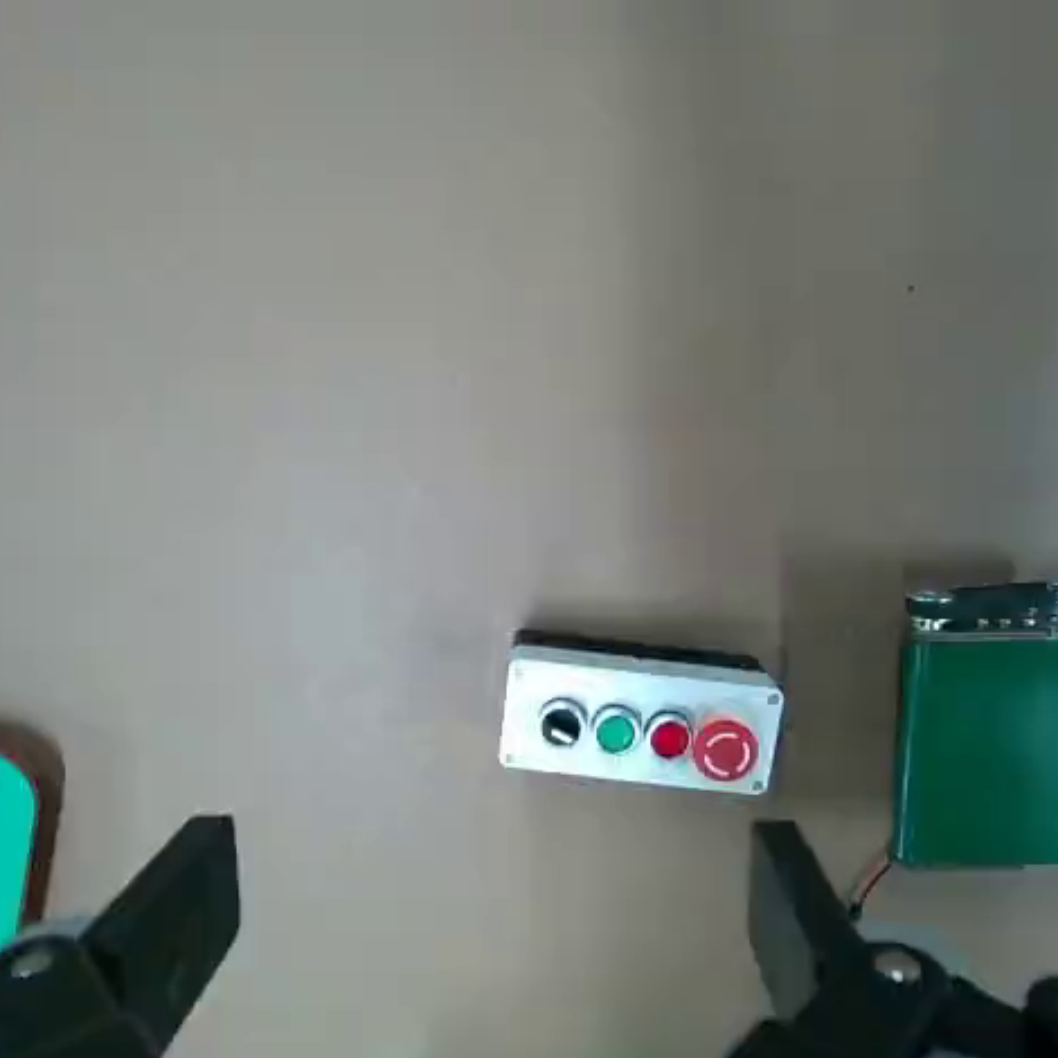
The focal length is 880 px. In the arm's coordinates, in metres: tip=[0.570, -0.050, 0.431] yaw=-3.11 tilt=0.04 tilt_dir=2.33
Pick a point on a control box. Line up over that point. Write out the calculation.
Control box: pixel (599, 707)
Going straight down, the gripper lands at: (528, 526)
Gap right in the image ≈ 0.043 m
Gap up in the image ≈ -0.104 m
Image right, in the arm's axes = (cos(yaw), sin(yaw)) = (cos(-3.11), sin(-3.11)) = (-1.000, -0.032)
Image up, in the arm's axes = (-sin(yaw), cos(yaw)) = (0.032, -1.000)
Move = gap right · image right + gap up · image up = 0.043 · (-1.000, -0.032) + (-0.104) · (0.032, -1.000) = (-0.046, 0.103) m
Goal = tip + move = (0.570, -0.050) + (-0.046, 0.103) = (0.524, 0.053) m
Distance to move = √((-0.046)² + 0.103²) = 0.113 m
Already lined up (within 0.02 m)? 0.113 ≥ 0.02, so no
